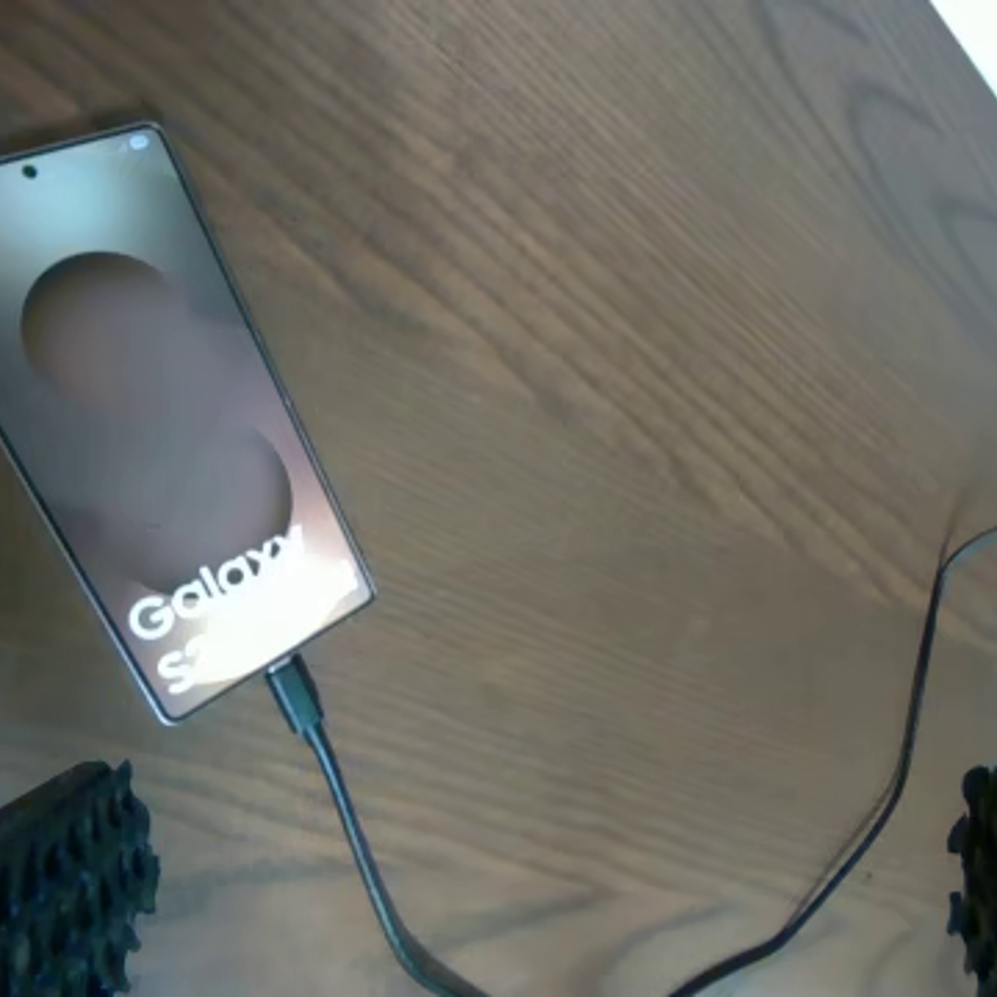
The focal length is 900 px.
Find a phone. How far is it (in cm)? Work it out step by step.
Position in the image: (54, 250)
Endpoints: (7, 158), (287, 655)
Size in the image = sqrt((287 - 7)^2 + (655 - 158)^2) = 570 px
True size ≈ 15.9 cm
Distance = focal length * true size / size in the image = 900 * 15.9 / 570 = 25.1 cm
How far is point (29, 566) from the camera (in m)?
0.25
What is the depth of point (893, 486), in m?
0.53
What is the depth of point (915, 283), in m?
0.54
